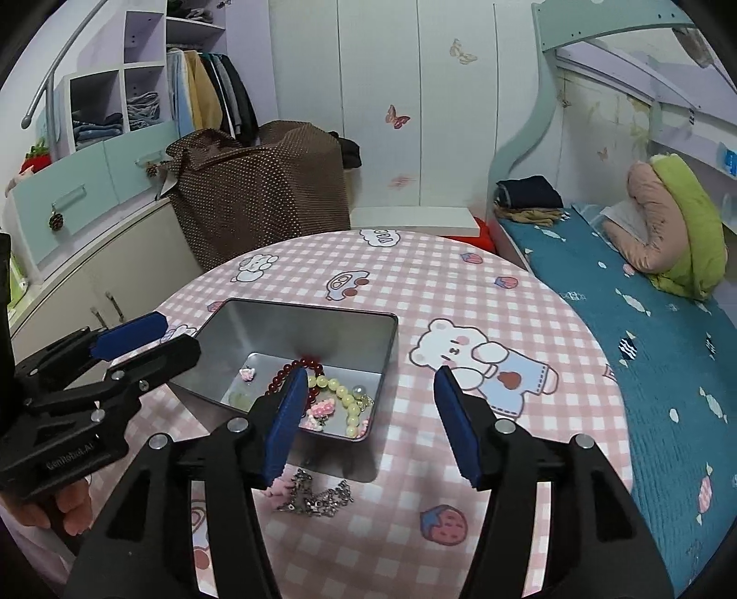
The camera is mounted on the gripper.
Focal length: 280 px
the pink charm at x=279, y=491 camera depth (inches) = 6
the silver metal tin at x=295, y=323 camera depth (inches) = 8
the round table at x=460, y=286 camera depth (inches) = 13
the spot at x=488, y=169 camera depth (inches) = 51
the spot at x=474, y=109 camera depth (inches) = 44
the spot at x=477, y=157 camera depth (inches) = 50
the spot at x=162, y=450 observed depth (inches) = 2
